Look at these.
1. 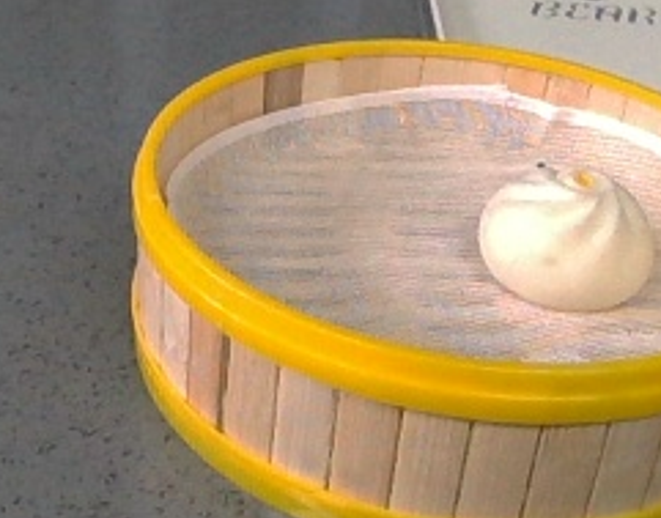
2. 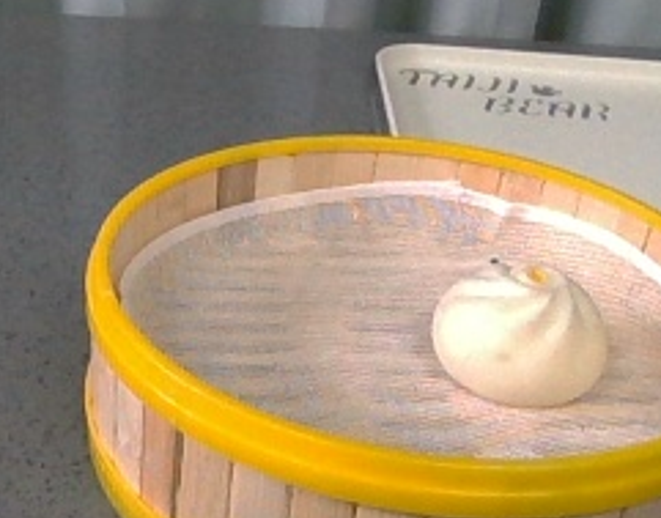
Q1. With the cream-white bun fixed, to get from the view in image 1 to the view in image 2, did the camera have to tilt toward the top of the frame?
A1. yes

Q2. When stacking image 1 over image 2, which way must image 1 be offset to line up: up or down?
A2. down

